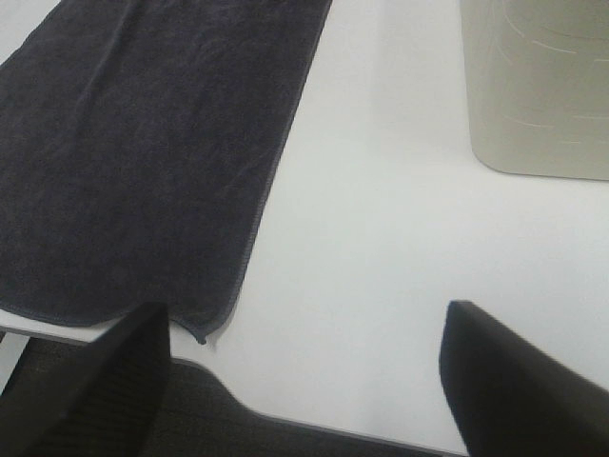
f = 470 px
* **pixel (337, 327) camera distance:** 33 centimeters.
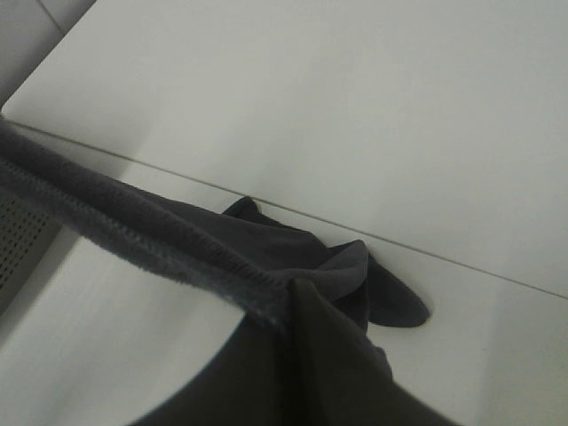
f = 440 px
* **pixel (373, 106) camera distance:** 65 centimeters.
